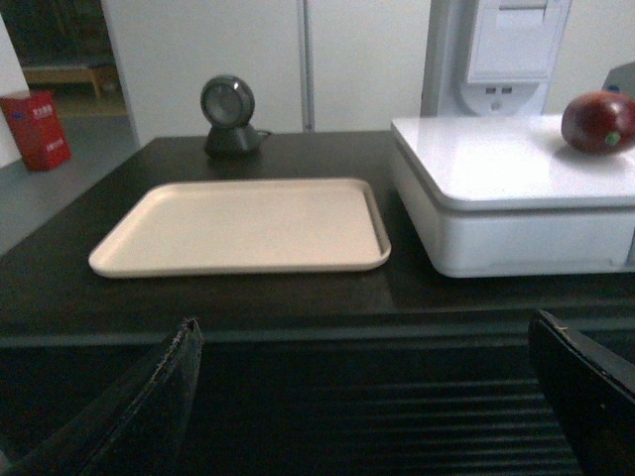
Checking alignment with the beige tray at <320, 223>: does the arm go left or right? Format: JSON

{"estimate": "left"}

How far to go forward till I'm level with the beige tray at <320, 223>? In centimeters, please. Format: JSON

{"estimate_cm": 34.7}

